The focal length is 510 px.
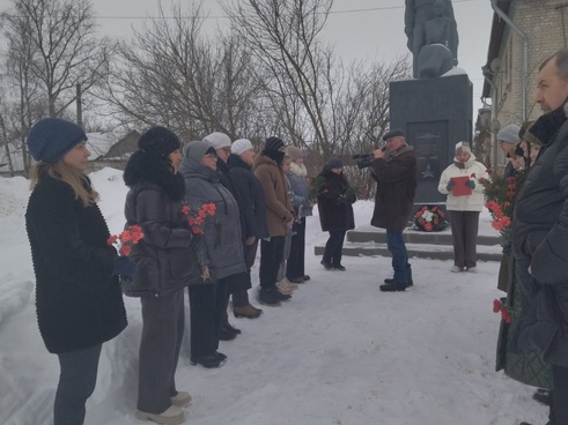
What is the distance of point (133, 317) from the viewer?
3802 millimetres

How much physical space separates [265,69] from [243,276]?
10.5m

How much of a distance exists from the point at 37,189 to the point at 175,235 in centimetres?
89

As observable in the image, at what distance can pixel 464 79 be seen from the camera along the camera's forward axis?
850 centimetres

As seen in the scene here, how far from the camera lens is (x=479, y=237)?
7.79 metres

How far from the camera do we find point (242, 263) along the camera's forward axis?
155 inches

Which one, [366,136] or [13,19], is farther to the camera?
[13,19]

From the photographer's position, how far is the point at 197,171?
372cm

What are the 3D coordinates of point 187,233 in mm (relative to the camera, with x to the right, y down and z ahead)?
(-572, 127, 3013)

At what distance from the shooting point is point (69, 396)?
233cm

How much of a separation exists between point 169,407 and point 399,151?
384 centimetres

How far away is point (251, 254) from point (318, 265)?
9.43 feet

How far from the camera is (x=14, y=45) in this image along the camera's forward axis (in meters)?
26.1

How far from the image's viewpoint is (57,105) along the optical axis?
27060 mm

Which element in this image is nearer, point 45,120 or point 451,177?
point 45,120

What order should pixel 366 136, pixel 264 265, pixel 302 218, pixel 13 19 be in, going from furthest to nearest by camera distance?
1. pixel 13 19
2. pixel 366 136
3. pixel 302 218
4. pixel 264 265

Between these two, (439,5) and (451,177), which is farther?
(439,5)

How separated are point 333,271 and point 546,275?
5.23 metres

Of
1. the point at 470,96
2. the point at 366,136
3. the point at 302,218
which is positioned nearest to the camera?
the point at 302,218

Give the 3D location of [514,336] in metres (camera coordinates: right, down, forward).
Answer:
(0.94, 0.51, 2.11)

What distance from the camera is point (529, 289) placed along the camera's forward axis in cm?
202

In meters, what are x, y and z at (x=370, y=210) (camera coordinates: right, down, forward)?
(2.07, -0.04, 12.16)

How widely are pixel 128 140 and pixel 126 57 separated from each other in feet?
13.4
